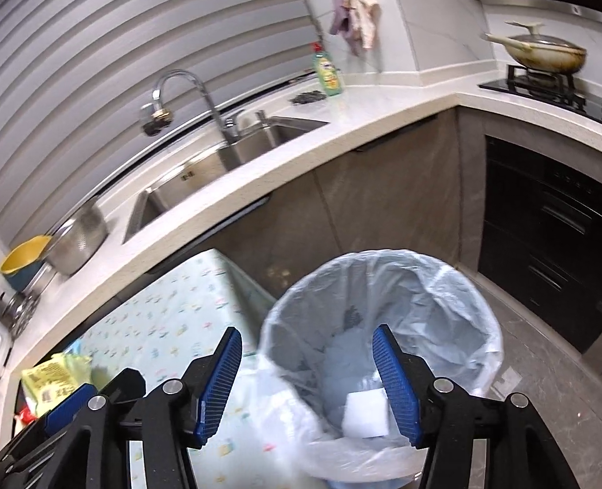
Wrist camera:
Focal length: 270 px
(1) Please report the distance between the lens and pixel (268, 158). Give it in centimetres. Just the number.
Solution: 57.1
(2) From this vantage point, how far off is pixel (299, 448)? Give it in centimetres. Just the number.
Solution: 17.5
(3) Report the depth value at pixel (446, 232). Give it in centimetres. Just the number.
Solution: 90.2
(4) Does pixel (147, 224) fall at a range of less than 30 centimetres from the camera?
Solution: No
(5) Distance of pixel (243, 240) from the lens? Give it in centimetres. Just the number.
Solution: 57.2
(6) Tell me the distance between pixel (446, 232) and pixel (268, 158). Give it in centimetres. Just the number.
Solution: 69.4
